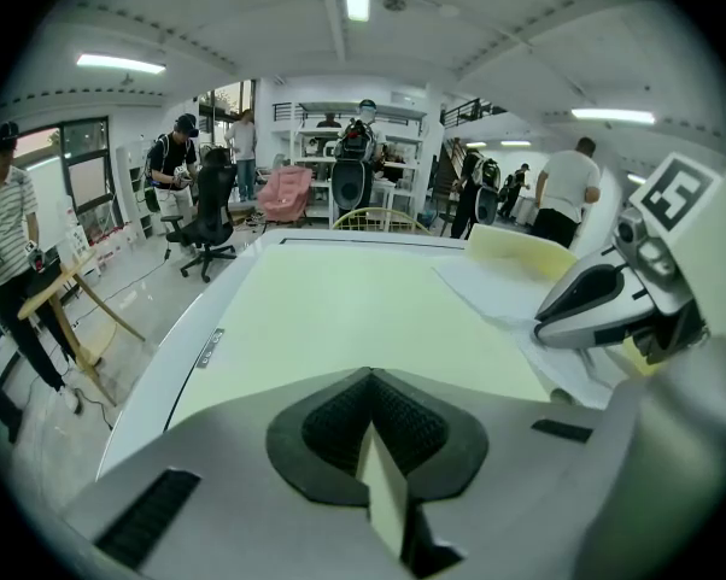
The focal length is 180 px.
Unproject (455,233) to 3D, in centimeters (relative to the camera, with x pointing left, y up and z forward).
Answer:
(-117.5, 71.9, 208.7)

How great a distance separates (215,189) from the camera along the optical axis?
1078 mm

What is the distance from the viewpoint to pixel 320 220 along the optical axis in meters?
2.854

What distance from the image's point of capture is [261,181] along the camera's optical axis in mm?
3099

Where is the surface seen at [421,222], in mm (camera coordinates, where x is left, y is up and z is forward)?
(-995, 1151, 2876)

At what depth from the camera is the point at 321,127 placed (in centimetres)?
238.8

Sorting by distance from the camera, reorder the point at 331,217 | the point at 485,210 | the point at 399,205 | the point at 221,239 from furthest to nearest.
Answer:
the point at 399,205, the point at 331,217, the point at 485,210, the point at 221,239

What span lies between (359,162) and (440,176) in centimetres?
512.7

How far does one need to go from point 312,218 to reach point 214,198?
186.1cm

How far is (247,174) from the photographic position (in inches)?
110.41

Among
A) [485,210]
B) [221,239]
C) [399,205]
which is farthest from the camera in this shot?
[399,205]

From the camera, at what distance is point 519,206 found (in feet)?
11.665

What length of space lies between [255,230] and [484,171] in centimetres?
308.6

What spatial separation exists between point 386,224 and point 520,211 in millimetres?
4159

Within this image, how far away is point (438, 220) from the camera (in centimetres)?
287.5

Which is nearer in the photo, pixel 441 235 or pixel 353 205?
pixel 353 205

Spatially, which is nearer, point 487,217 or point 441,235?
point 487,217

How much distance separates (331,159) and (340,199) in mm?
1092

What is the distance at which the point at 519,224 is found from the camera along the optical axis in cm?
353.7

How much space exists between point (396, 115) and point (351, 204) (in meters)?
1.980

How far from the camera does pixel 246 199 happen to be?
309.9 centimetres

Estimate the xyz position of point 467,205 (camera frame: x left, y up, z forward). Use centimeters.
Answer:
(-122.4, 98.8, 181.7)

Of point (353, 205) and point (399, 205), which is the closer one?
point (353, 205)
